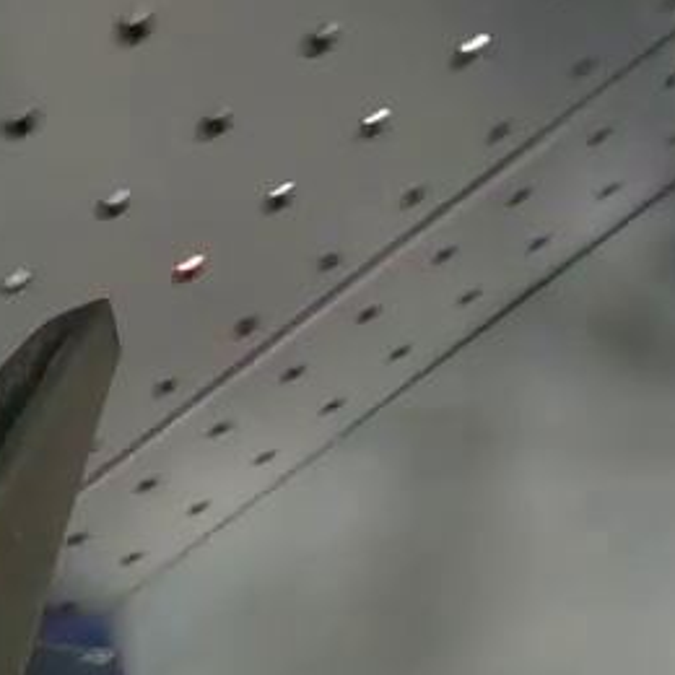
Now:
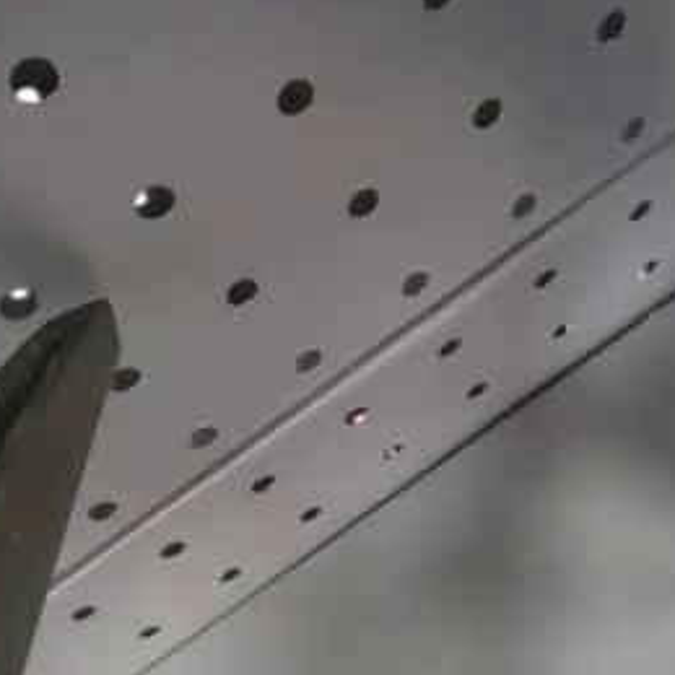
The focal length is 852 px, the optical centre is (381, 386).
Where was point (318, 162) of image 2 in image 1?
[333, 93]
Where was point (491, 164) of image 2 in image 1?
[470, 96]
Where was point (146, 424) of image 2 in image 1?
[190, 315]
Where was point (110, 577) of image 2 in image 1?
[166, 454]
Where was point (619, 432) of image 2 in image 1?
[590, 331]
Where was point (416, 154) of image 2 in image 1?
[409, 87]
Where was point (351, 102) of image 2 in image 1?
[357, 45]
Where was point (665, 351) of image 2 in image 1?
[629, 263]
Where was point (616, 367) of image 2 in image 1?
[588, 278]
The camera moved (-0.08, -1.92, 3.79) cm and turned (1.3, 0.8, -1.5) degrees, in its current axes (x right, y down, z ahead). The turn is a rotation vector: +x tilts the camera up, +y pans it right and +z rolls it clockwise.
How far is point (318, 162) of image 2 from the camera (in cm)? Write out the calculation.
Same point in image 1: (333, 93)
Lens distortion: small
Corrected for the turn = (333, 93) rotated by (-1.3, -0.8, 1.5) degrees = (329, 113)
Disparity in y = 113 - 162 = -49 px
Pixels from centre = 113 - 386 = -273 px
Depth = (focal length * move down - pixels from centre * move ahead) / disparity = (852 * (-1.92) - (-273) * 3.79) / (-49) = (-1635.84 - (-1034.67)) / (-49) = -601.17 / (-49) = 12.3 cm
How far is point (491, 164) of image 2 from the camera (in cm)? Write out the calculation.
Same point in image 1: (470, 96)
Lens distortion: small
Corrected for the turn = (470, 96) rotated by (-1.3, -0.8, 1.5) degrees = (465, 120)
Disparity in y = 120 - 164 = -44 px
Pixels from centre = 120 - 386 = -266 px
Depth = (focal length * move down - pixels from centre * move ahead) / disparity = (852 * (-1.92) - (-266) * 3.79) / (-44) = (-1635.84 - (-1008.14)) / (-44) = -627.7 / (-44) = 14.3 cm
